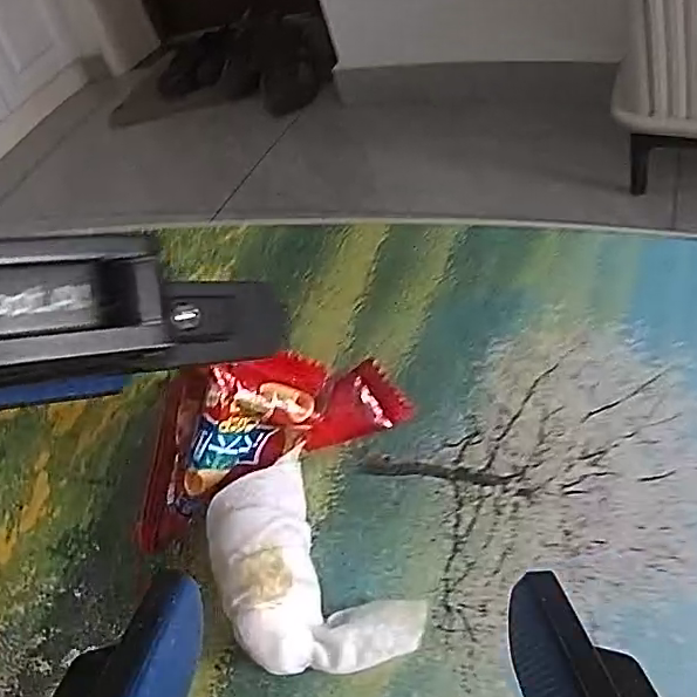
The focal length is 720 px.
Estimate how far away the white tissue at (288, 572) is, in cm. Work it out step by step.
True size ≈ 6.7 cm
Edges: (218, 491), (369, 667)
Apparent size = √((369 - 218)² + (667 - 491)²) = 232 px
Depth = focal length · true size / apparent size = 720 · 6.7 / 232 = 20.8 cm
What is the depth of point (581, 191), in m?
1.057
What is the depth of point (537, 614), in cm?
10.7
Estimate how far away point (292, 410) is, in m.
0.220
